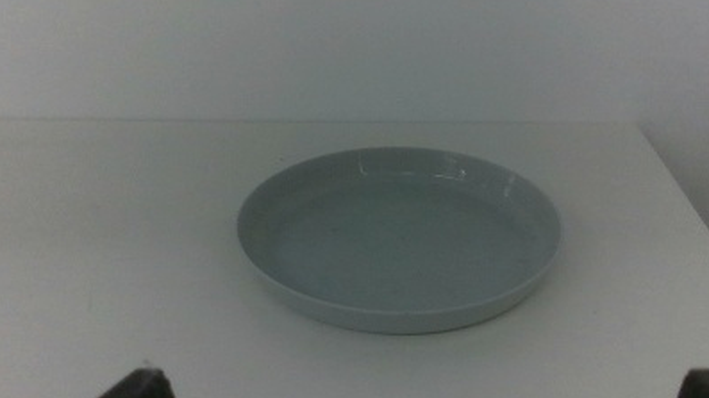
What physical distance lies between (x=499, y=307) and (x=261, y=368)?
0.407 feet

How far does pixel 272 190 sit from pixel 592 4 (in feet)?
0.95

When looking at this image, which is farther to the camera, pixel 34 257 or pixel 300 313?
pixel 34 257

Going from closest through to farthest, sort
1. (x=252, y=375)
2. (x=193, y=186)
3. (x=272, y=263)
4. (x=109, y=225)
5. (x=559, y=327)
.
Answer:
(x=252, y=375)
(x=559, y=327)
(x=272, y=263)
(x=109, y=225)
(x=193, y=186)

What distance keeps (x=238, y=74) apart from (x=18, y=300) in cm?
27.2

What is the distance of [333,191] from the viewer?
0.52 meters

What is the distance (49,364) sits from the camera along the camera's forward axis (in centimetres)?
38.2

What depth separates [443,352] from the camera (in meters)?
0.40

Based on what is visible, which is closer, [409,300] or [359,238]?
[409,300]

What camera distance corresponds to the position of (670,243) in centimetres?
49.0

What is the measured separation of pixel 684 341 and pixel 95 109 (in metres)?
0.47

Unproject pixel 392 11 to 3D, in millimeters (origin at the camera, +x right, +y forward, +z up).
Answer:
(28, 613, 141)

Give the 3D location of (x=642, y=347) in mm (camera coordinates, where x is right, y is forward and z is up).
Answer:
(145, 402, -75)

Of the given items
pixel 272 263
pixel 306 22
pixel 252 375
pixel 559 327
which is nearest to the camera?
pixel 252 375

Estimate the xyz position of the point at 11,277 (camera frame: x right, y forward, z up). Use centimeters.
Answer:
(-18.4, 44.3, -4.2)

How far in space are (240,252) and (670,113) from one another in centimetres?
38.0

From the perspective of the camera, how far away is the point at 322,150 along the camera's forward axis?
60.5 cm

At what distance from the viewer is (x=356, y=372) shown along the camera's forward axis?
38.3 centimetres

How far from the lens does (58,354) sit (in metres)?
0.39

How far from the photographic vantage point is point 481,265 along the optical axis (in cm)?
45.7

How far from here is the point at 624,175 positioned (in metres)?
0.57

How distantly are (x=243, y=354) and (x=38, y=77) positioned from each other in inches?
13.93

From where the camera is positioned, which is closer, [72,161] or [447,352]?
[447,352]
